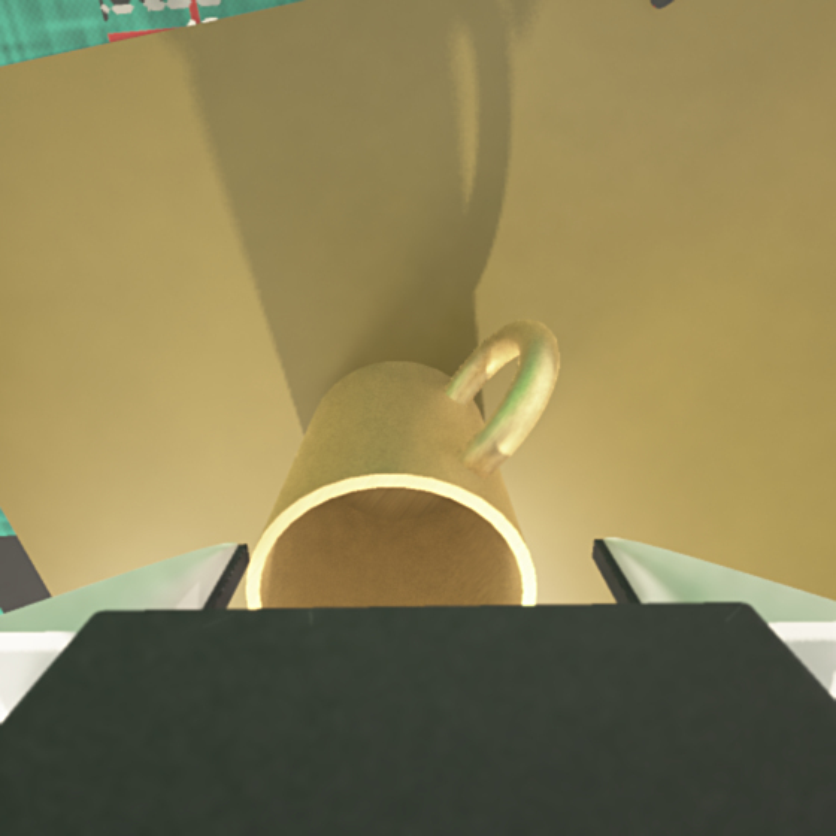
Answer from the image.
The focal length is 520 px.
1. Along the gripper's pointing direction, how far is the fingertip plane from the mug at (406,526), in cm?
Close to 7.7 centimetres.
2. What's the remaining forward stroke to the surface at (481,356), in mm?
56 millimetres from the fingertips.
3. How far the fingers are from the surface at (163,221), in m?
The surface at (163,221) is 0.137 metres away.
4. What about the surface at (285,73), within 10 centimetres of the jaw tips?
no
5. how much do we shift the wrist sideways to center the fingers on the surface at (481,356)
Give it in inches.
0.8 inches to the right, more or less.
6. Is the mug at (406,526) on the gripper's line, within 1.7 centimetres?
no
